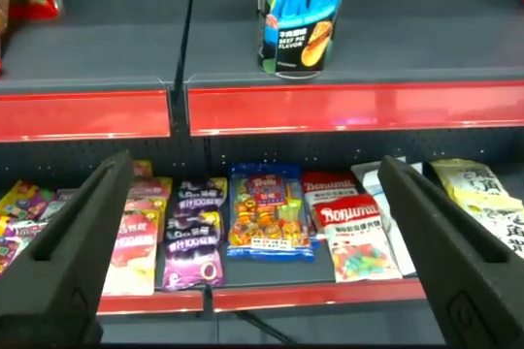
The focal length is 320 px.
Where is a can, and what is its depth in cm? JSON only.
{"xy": [296, 20], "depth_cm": 25.0}
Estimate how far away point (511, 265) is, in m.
0.08
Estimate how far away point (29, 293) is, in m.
0.07
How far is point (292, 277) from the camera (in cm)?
59.0
